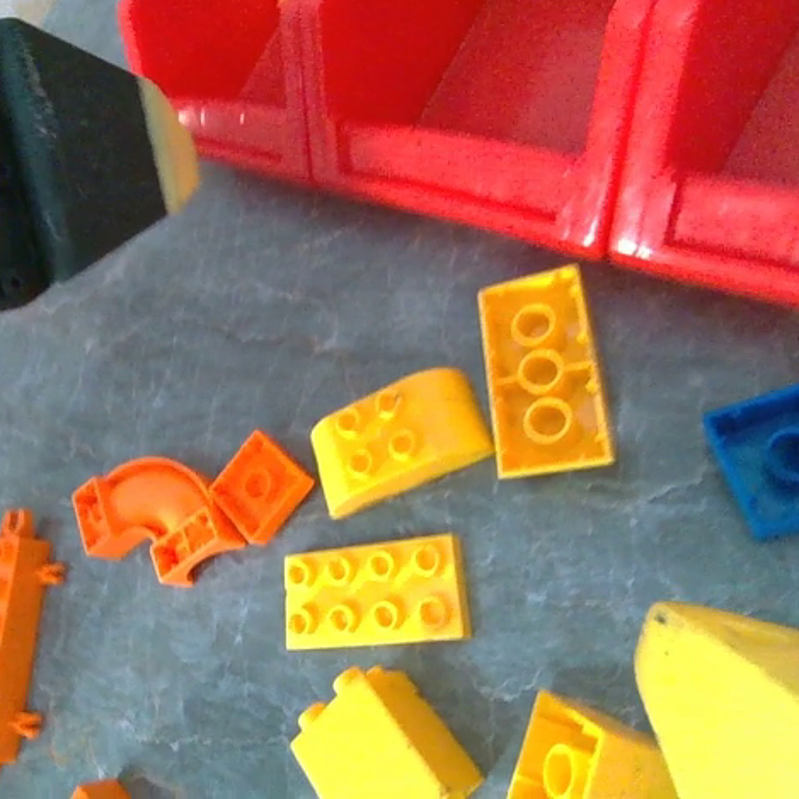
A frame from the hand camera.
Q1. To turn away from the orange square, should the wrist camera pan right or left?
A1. right

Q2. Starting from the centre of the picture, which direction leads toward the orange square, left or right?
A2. left

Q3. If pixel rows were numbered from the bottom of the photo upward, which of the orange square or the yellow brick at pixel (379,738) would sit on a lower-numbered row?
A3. the yellow brick

